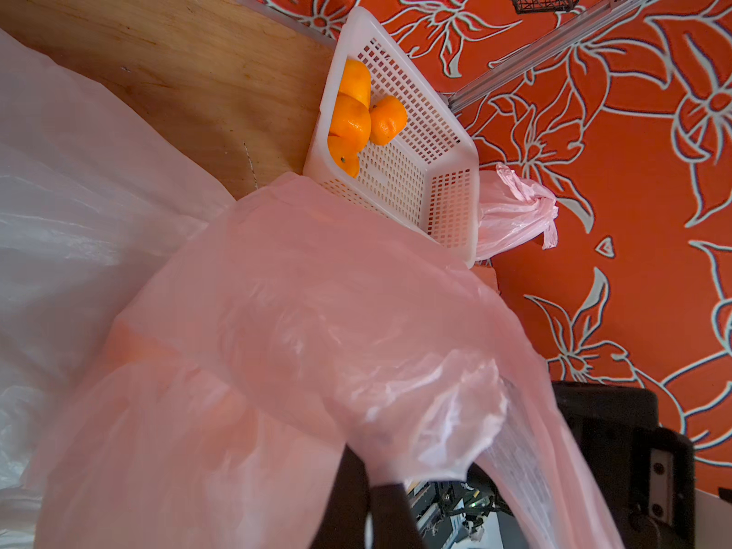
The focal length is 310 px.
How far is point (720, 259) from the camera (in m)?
0.56
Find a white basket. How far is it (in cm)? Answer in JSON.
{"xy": [416, 181], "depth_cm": 63.8}
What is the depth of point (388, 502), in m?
0.07
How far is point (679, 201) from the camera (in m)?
0.59
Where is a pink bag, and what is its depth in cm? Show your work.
Location: (516, 204)
Opposite edges: (480, 211), (557, 214)
Size in the image = √((557 - 480)² + (214 - 211)²) = 77 px
Physical size ≈ 14.5 cm
Depth = focal length · physical size / size in the image = 310 · 14.5 / 77 = 58.4 cm
